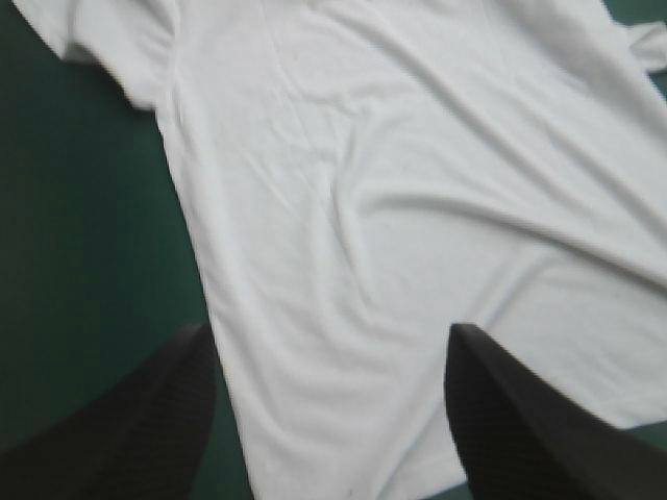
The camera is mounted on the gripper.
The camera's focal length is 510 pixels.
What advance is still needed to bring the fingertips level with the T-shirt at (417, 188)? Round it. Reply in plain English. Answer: I'd say 34 centimeters.
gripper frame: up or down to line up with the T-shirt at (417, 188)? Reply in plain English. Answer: The gripper should go down.
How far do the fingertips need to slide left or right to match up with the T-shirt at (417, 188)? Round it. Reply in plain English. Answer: Best guess: 8 centimeters to the right.
